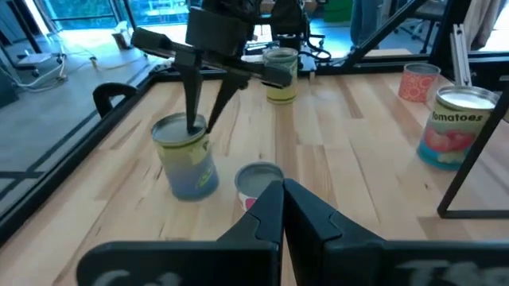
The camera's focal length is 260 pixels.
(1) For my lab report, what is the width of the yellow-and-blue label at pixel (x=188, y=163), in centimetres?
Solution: 5.9 centimetres
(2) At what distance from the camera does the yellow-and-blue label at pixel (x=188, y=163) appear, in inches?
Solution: 12.2 inches
